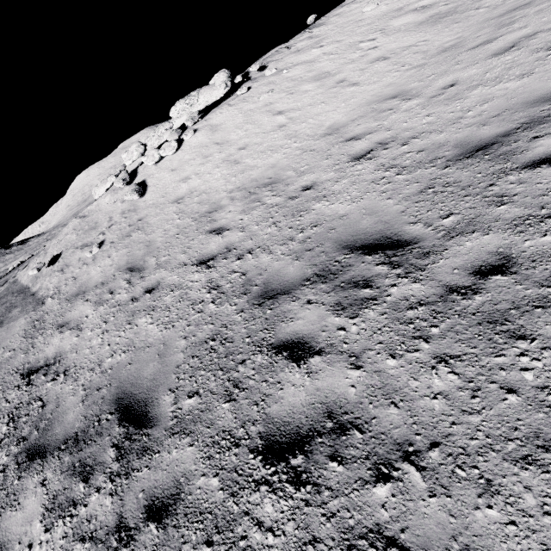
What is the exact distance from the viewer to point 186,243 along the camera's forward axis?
6785 mm

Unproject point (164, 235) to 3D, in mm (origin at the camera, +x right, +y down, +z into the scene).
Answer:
(-3087, -1109, 7629)

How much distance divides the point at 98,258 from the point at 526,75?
1106cm

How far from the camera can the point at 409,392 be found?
244 centimetres

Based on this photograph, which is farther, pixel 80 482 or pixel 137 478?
pixel 80 482

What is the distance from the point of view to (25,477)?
3725mm

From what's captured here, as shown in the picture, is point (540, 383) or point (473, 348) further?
point (473, 348)

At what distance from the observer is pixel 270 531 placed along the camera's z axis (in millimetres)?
2146

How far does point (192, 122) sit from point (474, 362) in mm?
13485

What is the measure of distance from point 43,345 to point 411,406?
24.1 ft

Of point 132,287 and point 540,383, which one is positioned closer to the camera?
point 540,383

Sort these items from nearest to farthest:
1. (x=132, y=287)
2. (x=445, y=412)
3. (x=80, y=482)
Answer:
(x=445, y=412) < (x=80, y=482) < (x=132, y=287)

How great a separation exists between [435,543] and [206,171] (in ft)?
32.0

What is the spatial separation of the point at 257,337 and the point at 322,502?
1.94 m

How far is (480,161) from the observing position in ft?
13.9

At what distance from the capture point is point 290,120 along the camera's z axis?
9.21 metres

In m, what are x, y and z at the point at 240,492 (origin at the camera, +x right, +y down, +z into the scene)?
(-0.31, 1.92, 2.44)

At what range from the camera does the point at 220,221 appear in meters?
6.87

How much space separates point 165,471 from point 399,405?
2.48m

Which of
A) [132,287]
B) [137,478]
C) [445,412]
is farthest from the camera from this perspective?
[132,287]

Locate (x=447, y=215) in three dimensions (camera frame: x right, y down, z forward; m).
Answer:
(2.35, -0.82, 3.77)

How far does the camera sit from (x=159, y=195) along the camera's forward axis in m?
9.80

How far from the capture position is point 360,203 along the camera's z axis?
503cm
